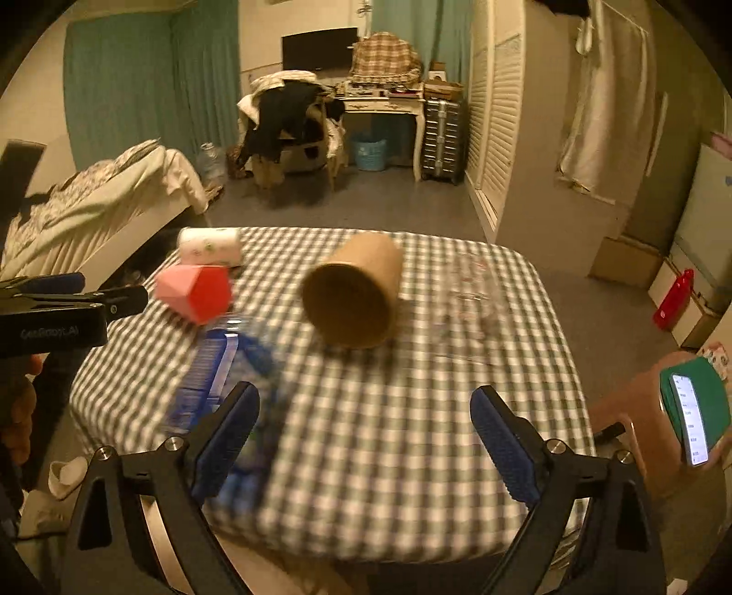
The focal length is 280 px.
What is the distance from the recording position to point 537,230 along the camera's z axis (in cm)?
111.8

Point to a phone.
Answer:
(691, 412)

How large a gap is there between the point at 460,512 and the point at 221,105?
3674mm

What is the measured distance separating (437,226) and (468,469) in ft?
5.041

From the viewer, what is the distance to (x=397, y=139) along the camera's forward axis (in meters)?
2.240

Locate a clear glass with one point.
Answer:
(471,293)

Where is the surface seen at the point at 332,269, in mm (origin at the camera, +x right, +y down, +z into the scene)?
(-30, -34, 246)

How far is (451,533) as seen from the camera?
13.8cm

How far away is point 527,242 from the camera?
46.17 inches

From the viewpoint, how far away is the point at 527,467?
61 millimetres

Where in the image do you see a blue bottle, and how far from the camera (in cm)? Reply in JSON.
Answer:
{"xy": [215, 389], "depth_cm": 15.8}

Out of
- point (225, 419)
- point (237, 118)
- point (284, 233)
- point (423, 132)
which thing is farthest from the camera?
point (237, 118)

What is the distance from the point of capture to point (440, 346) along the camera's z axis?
264mm

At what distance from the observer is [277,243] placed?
1.333 feet

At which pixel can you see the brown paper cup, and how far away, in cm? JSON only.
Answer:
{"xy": [355, 298], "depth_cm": 29.3}

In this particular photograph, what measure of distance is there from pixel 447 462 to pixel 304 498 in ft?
0.350

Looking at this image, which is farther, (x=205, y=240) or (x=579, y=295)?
(x=579, y=295)

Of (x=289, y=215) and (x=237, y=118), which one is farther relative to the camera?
(x=237, y=118)

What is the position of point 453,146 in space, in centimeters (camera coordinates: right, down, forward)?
(69.5, -127.5, 189.9)

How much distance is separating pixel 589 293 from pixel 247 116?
2278mm

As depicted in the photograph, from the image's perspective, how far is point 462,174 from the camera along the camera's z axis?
214.4cm
